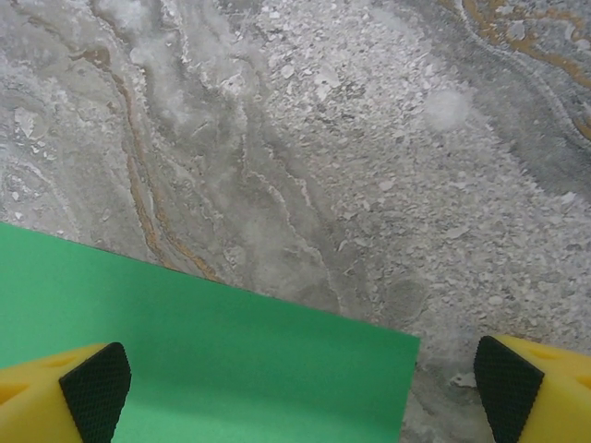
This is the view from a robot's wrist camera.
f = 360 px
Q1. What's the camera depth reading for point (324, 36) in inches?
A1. 4 inches.

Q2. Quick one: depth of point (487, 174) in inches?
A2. 4 inches.

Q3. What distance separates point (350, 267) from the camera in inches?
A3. 4 inches.

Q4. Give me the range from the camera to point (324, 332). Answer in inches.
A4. 4 inches.

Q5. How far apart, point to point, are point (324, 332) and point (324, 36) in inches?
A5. 3 inches.

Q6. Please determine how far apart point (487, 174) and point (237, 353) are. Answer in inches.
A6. 3 inches.

